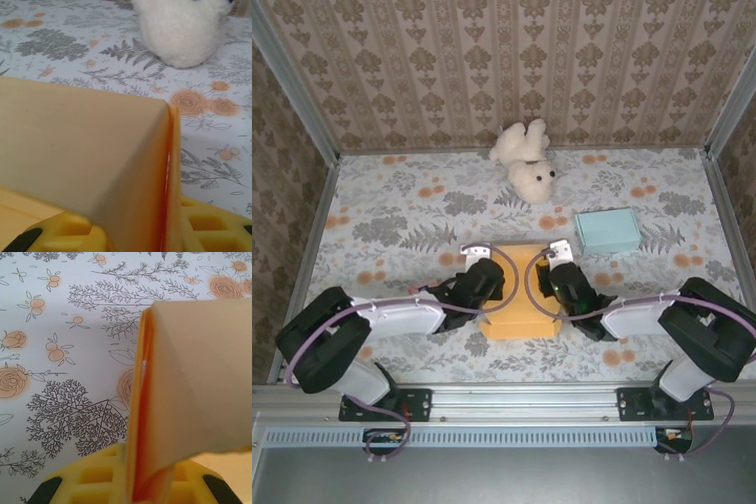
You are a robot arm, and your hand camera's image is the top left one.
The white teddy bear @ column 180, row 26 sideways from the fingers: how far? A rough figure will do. 0.05 m right
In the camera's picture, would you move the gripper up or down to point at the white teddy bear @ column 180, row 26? up
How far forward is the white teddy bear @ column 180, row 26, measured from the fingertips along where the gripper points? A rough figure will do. 0.19 m
